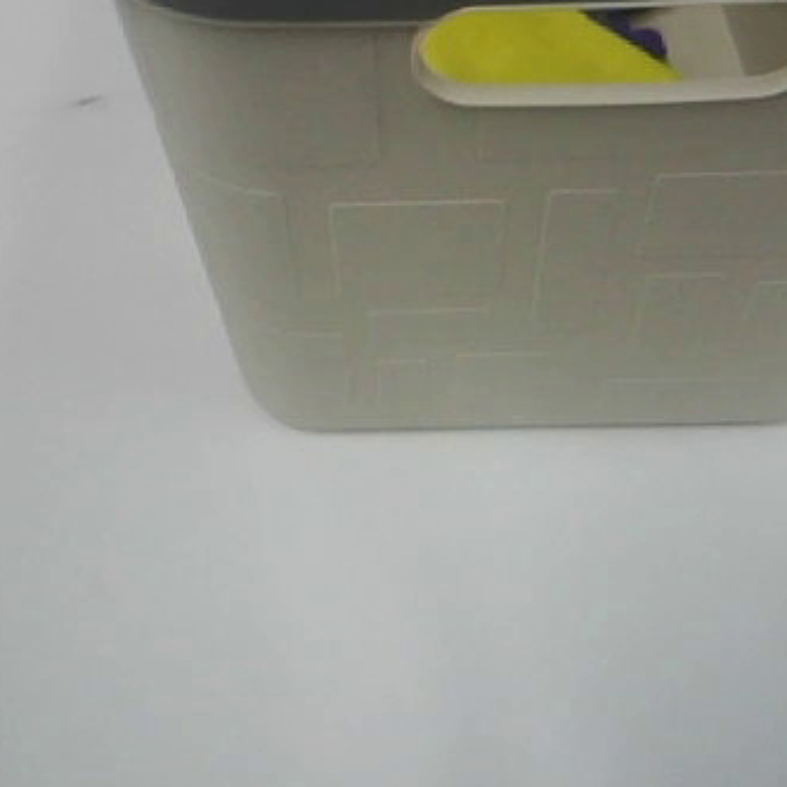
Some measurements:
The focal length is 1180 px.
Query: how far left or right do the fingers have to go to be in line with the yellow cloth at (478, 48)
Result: Approximately 1.8 in right.
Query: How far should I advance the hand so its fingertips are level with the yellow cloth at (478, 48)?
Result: The yellow cloth at (478, 48): 14.4 in.
